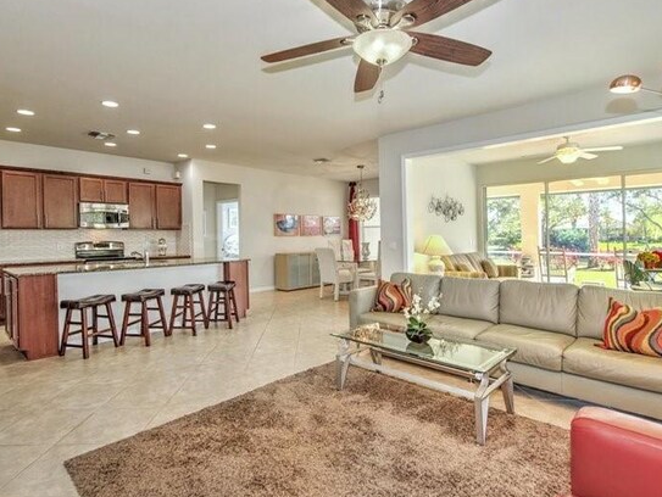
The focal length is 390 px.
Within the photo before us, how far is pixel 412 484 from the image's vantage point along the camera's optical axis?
1.95 metres

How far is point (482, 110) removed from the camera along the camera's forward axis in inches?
181

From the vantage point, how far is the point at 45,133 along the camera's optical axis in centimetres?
550

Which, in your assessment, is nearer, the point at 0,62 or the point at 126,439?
the point at 126,439

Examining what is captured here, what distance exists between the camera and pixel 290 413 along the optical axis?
2752 mm

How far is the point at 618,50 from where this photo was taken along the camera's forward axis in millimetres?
3137

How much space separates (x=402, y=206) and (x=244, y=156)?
10.8 feet

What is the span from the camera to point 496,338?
124 inches

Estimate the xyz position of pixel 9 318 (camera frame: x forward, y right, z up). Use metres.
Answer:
(4.39, -3.62, -0.79)

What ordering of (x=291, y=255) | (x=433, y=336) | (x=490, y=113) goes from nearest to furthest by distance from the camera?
(x=433, y=336) < (x=490, y=113) < (x=291, y=255)

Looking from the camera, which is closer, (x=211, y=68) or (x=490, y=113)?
(x=211, y=68)

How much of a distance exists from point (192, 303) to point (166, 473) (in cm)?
308

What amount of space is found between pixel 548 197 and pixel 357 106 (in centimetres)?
516

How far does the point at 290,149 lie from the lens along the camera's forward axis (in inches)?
261

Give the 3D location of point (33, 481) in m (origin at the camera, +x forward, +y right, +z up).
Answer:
(2.02, -1.55, -1.22)

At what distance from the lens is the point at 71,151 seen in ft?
21.4

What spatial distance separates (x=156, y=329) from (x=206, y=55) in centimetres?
356

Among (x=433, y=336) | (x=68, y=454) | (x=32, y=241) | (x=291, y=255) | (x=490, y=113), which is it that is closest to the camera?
(x=68, y=454)

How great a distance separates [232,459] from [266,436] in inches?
11.5

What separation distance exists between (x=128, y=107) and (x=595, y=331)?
510 centimetres

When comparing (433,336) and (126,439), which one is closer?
(126,439)

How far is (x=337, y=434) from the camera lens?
2.45 metres

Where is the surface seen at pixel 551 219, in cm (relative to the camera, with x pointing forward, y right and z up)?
(769, 433, 56)
